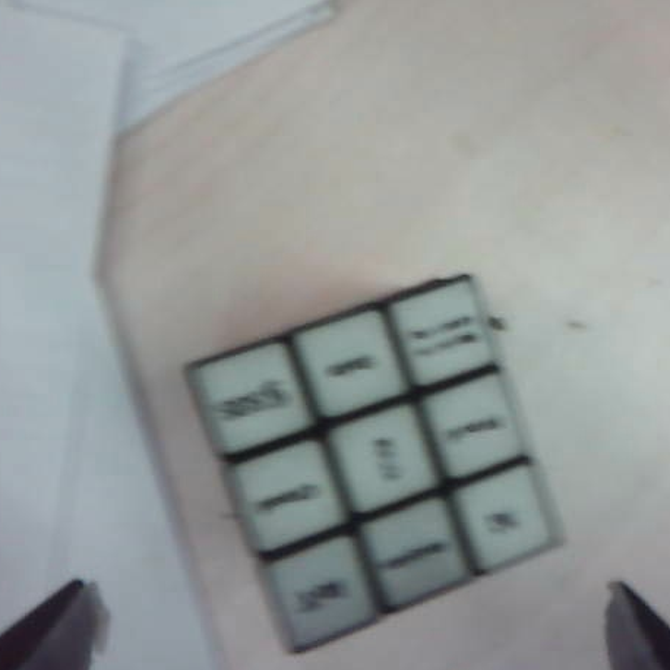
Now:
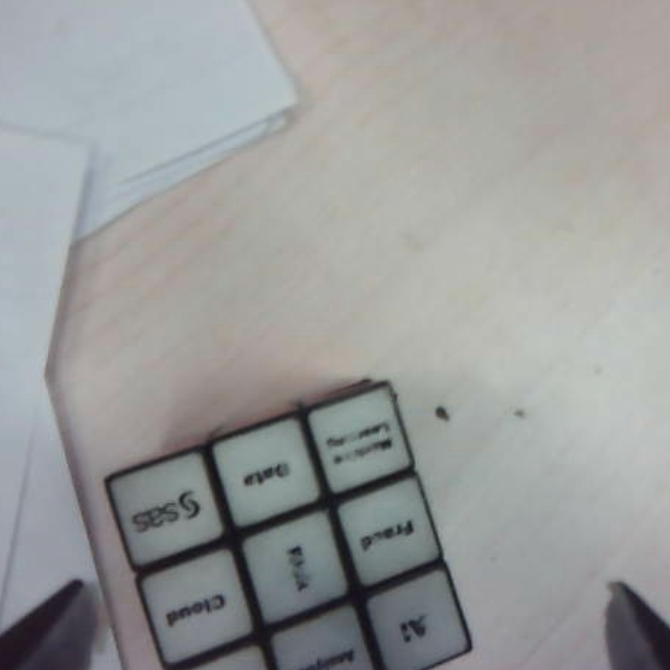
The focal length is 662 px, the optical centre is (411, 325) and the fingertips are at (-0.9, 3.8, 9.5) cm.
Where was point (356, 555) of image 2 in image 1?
[443, 448]
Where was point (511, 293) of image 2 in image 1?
[564, 203]
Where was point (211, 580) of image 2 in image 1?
[300, 469]
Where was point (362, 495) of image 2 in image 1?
[446, 389]
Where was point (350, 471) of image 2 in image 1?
[434, 365]
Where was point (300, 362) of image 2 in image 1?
[355, 268]
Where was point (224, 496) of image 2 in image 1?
[309, 387]
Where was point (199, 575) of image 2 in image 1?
[289, 465]
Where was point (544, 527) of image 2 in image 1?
[602, 438]
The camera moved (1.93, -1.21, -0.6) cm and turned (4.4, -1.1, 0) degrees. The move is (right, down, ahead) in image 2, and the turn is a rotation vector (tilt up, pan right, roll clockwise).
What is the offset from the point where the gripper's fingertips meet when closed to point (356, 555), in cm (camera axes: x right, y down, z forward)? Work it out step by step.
Same point in image 1: (443, 448)
Lens distortion: small
With the camera's turn undone = (443, 448) rotated by (-4.4, 1.1, 0) degrees = (456, 502)
Disparity in x = 456 − 356 = 100 px
Pixels from centre = 456 − 411 = 45 px
Depth = (focal length × move right − pixels from centre × move ahead) / disparity = (662 × 1.93 − 45 × (-0.6)) / 100 = (1277.66 − (-27)) / 100 = 1304.66 / 100 = 13.0 cm
Right of the camera = (x − centre x) × depth / focal length = (356 − 411) × 13.0 / 662 = -1.1 cm
Down from the camera = (y − centre y) × depth / focal length = (555 − 325) × 13.0 / 662 = 4.5 cm
Offset = (right, down, depth) − fingertips = (-1.1, 4.5, 13.0) − (-0.9, 3.8, 9.5) = (-0.2, 0.7, 3.5) cm
If I closed now, would that point be between the fingertips? no
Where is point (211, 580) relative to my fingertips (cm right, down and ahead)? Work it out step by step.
Same point in image 1: (300, 469)
Lens distortion: small
With the camera's turn undone = (300, 469) rotated by (-4.4, 1.1, 0) degrees = (311, 523)
Disparity in x = 311 − 211 = 100 px
Pixels from centre = 311 − 411 = -100 px
Depth = (focal length × move right − pixels from centre × move ahead) / disparity = (662 × 1.93 − (-100) × (-0.6)) / 100 = (1277.66 − 60) / 100 = 1217.66 / 100 = 12.2 cm
Right of the camera = (x − centre x) × depth / focal length = (211 − 411) × 12.2 / 662 = -3.7 cm
Down from the camera = (y − centre y) × depth / focal length = (580 − 325) × 12.2 / 662 = 4.7 cm
Offset = (right, down, depth) − fingertips = (-3.7, 4.7, 12.2) − (-0.9, 3.8, 9.5) = (-2.8, 0.9, 2.7) cm
If I closed now, would that point be between the fingertips? no
